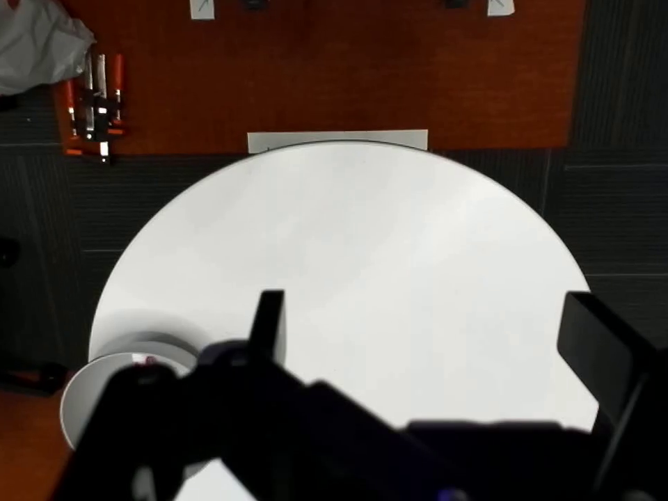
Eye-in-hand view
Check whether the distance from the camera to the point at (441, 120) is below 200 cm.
Yes
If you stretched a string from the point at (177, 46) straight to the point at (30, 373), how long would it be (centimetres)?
102 cm
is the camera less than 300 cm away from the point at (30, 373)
Yes
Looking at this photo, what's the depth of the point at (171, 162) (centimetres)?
129 cm
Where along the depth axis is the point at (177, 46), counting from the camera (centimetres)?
121 cm
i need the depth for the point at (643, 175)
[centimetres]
131 cm
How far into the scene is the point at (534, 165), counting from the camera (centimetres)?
130 cm
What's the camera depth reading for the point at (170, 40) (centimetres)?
120 cm
